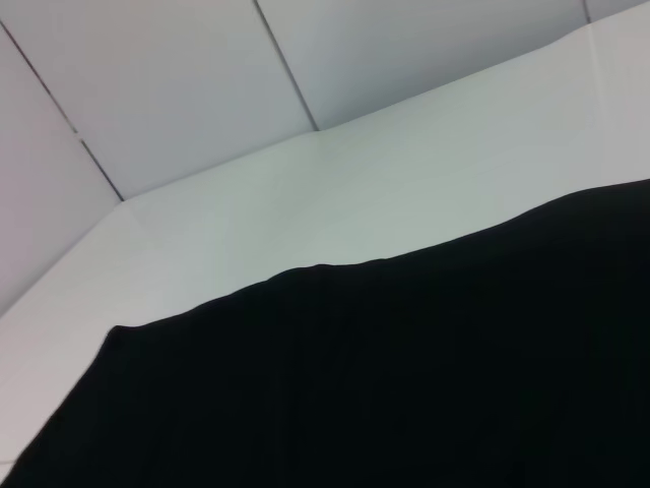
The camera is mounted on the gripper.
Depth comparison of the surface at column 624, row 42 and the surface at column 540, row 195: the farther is the surface at column 624, row 42.
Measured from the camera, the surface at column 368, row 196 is 0.637 m away.
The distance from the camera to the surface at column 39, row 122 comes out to 0.975 m.
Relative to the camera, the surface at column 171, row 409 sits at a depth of 0.464 m.
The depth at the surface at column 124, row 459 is 0.437 m.
